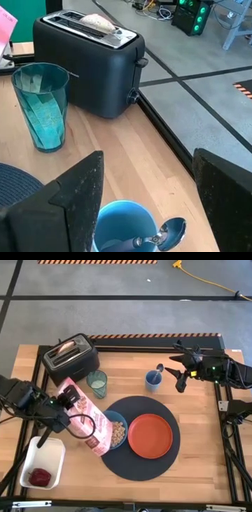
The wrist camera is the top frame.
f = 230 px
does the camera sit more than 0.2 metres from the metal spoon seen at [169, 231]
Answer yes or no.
yes
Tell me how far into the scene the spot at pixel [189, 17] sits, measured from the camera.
Roughly 3.21 metres.
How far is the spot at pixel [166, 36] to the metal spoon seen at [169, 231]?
They're about 3.23 metres apart.
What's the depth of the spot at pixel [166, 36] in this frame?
Estimated at 3.13 metres.
